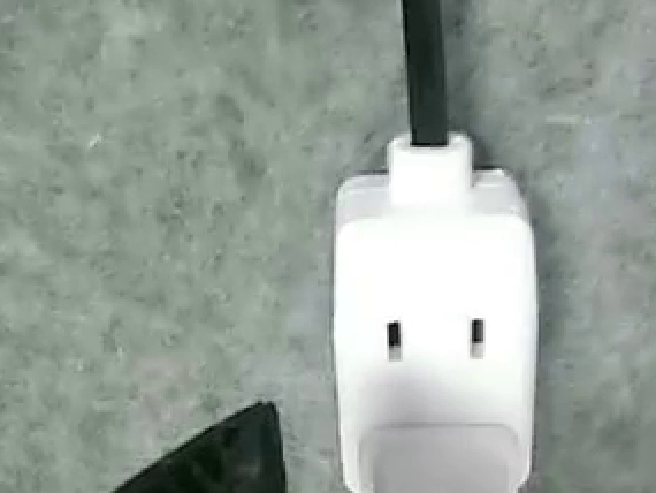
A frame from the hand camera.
**Give the depth of point [525, 201] relative to the camera. I need it in centimetres.**
16.2 cm.

**Give the depth of the white socket at [431, 279] relative to the camera. I need it in centimetres.**
14.7 cm.

**Give the depth of point [235, 192] relative to the camera. I need it in centimetres.**
16.3 cm.

**Give the depth of point [445, 56] relative to the camera. I need it in centimetres.**
15.3 cm.

**Give the depth of point [535, 222] relative to the camera. I need it in centimetres.**
16.3 cm.

